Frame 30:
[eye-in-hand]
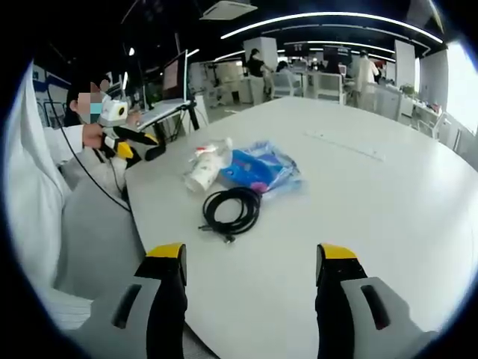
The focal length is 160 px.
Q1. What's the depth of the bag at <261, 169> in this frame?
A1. Approximately 32.8 cm.

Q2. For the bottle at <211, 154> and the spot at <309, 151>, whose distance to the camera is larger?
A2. the spot at <309, 151>

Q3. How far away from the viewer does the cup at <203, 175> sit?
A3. The camera is 32.3 cm from the cup at <203, 175>.

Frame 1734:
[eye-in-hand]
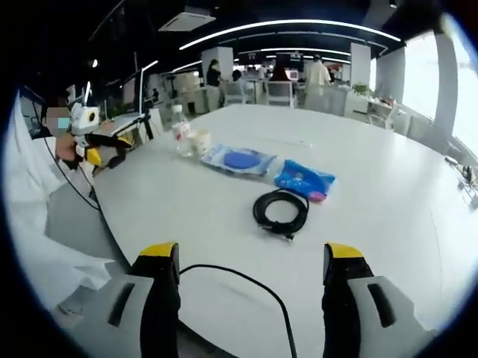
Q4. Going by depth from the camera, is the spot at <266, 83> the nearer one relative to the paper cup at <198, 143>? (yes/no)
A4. no

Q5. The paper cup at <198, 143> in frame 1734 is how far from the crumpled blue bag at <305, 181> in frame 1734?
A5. roughly 31.4 cm

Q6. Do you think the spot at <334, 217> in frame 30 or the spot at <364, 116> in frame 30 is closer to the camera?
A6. I'd say the spot at <334, 217> in frame 30.

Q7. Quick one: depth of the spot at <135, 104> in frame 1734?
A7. Maybe 59.3 cm.

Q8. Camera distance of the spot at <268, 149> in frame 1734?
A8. Depth: 52.3 cm.

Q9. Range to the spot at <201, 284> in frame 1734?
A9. 18.7 cm, roughly.

